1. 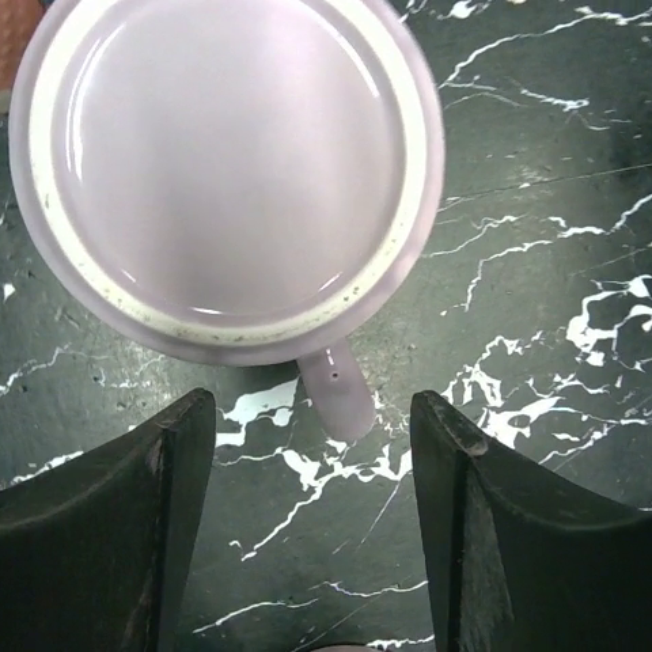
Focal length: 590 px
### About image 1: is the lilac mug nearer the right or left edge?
Left.

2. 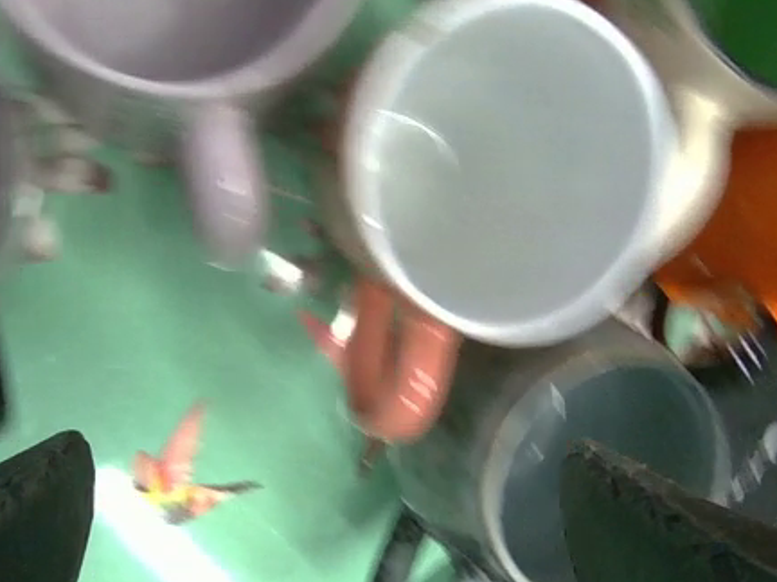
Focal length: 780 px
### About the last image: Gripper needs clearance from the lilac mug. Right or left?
Right.

